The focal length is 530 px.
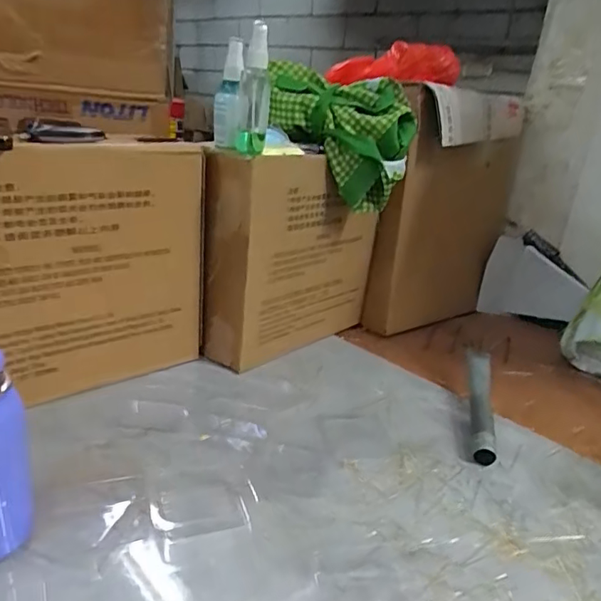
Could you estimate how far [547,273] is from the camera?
3.122 feet

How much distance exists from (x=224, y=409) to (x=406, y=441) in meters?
0.207

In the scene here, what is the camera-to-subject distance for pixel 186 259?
26.37 inches

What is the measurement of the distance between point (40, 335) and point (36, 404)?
0.265ft

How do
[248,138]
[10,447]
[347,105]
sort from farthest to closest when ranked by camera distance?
[347,105], [248,138], [10,447]

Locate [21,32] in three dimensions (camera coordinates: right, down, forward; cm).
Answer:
(-39.5, -37.9, 75.4)

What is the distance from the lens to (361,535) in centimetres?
45.4

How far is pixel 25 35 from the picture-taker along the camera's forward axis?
763mm

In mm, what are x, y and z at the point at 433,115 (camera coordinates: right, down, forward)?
(194, -270, 780)

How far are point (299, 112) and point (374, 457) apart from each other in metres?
0.443

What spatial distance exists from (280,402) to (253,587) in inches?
10.22

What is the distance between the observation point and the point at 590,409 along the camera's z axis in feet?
2.364

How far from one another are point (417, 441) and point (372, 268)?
13.11 inches

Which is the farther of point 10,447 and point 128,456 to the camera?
point 128,456

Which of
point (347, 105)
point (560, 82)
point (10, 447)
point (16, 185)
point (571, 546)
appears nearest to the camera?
point (10, 447)

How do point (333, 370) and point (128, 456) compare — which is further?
point (333, 370)

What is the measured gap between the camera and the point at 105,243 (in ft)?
1.934

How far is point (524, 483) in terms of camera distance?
0.540 metres

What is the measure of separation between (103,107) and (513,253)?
72.1 cm

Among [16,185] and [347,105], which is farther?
[347,105]

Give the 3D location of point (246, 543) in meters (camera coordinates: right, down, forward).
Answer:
(-0.044, 0.199, 0.435)

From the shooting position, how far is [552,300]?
96.5cm

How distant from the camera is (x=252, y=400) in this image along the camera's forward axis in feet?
2.099
